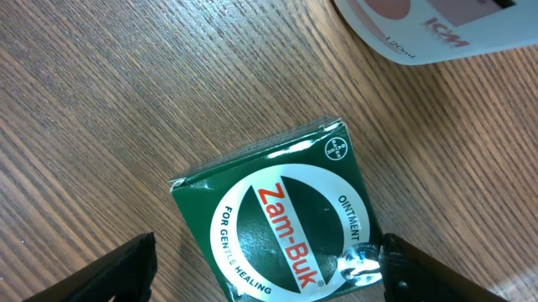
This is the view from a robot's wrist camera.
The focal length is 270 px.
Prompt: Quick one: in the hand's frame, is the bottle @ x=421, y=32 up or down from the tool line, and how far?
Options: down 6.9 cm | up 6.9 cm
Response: up 6.9 cm

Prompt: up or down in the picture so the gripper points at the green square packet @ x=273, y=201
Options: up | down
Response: up

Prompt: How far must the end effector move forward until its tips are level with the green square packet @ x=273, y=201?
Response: 0.5 cm

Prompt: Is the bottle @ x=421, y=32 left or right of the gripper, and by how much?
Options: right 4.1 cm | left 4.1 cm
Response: right 4.1 cm

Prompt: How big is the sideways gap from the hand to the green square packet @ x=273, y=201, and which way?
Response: right 0.2 cm

